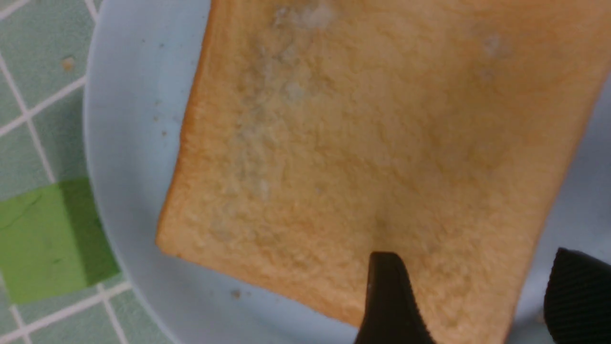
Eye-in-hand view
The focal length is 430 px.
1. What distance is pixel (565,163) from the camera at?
5 inches
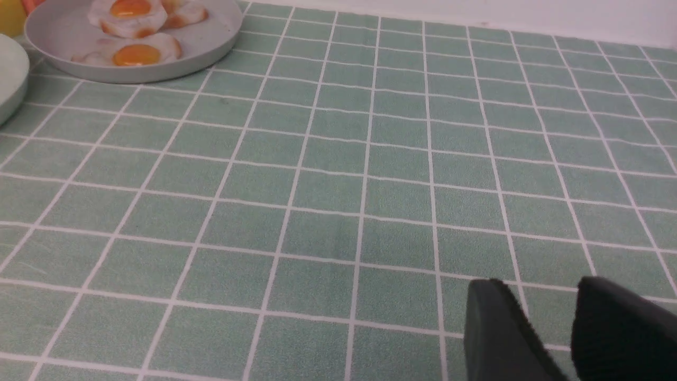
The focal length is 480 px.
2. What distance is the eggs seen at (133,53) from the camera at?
17 inches
